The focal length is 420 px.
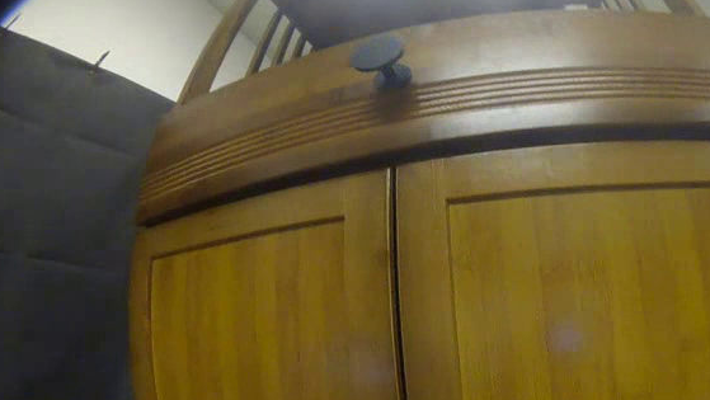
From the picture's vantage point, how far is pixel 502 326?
0.674 feet

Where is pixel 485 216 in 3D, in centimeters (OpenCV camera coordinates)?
(7.7, 1.0, 23.6)

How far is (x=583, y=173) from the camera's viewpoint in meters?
0.221

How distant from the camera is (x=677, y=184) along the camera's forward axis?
7.64 inches

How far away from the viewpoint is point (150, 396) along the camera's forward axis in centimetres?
30.2

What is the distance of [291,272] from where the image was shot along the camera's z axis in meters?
0.277

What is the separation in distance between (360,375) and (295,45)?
712mm

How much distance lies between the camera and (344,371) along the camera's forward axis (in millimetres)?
234

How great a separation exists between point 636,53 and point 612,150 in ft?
0.371

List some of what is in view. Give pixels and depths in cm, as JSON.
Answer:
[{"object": "round black knob", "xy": [380, 56], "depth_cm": 27.9}]

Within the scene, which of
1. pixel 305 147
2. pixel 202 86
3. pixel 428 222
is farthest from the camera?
pixel 202 86

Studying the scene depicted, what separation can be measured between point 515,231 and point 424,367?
4.16 inches

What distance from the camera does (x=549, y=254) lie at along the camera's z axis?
21.0cm

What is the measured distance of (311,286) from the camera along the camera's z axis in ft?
0.873

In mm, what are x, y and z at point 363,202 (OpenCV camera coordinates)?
(6, 2, 275)

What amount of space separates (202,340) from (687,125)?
39.4 centimetres

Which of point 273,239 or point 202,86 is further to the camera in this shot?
point 202,86

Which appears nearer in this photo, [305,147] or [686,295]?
[686,295]
